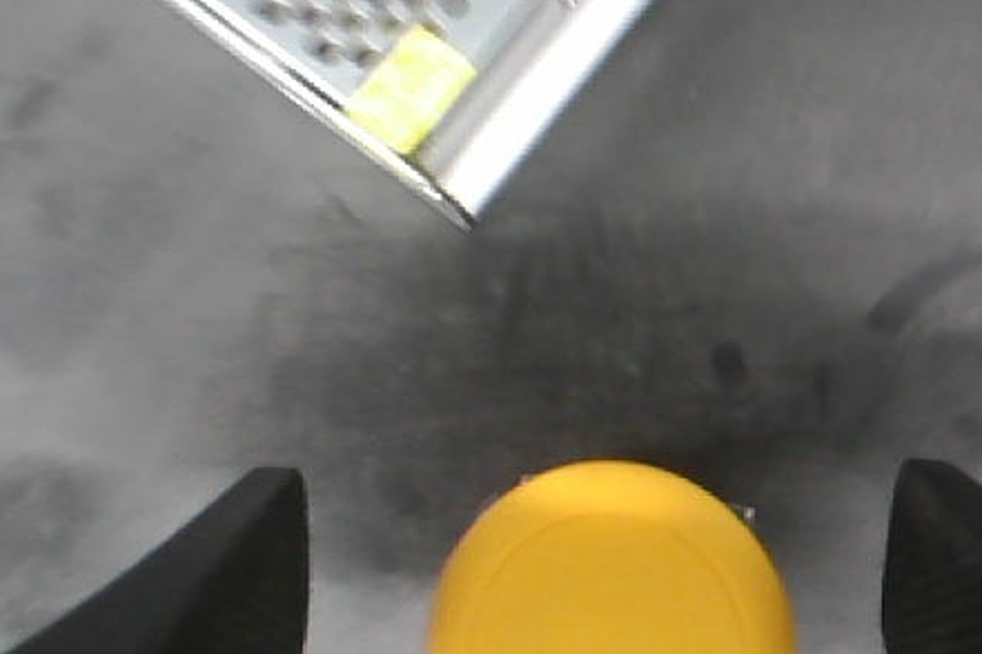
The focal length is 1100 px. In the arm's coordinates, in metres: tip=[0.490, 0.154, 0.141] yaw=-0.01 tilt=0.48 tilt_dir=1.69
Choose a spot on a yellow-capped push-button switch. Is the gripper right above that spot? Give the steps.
Yellow-capped push-button switch: pixel (615, 641)
Where the gripper would land: (597, 545)
Gap right in the image ≈ 0.002 m
Gap up in the image ≈ -0.010 m
Image right, in the arm's axes = (cos(yaw), sin(yaw)) = (cos(-0.01), sin(-0.01)) = (1.000, -0.010)
Image up, in the arm's axes = (-sin(yaw), cos(yaw)) = (0.010, 1.000)
Move = gap right × image right + gap up × image up = 0.002 × (1.000, -0.010) + (-0.010) × (0.010, 1.000) = (0.002, -0.010) m
Target = tip + move = (0.490, 0.154) + (0.002, -0.010) = (0.492, 0.144) m
Length of the move = √(0.002² + (-0.010)²) = 0.010 m
Lined up (within 0.02 m)? 0.010 < 0.02, so yes
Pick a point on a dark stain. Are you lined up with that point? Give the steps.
Dark stain: pixel (902, 301)
Where the gripper would land: (597, 545)
Gap right in the image ≈ 0.051 m
Gap up in the image ≈ 0.034 m
Image right, in the arm's axes = (cos(yaw), sin(yaw)) = (cos(-0.01), sin(-0.01)) = (1.000, -0.010)
Image up, in the arm's axes = (-sin(yaw), cos(yaw)) = (0.010, 1.000)
Move = gap right × image right + gap up × image up = 0.051 × (1.000, -0.010) + 0.034 × (0.010, 1.000) = (0.051, 0.033) m
Target = tip + move = (0.490, 0.154) + (0.051, 0.033) = (0.541, 0.187) m
Length of the move = √(0.051² + 0.033²) = 0.061 m
Lined up (within 0.02 m)? 0.061 ≥ 0.02, so no
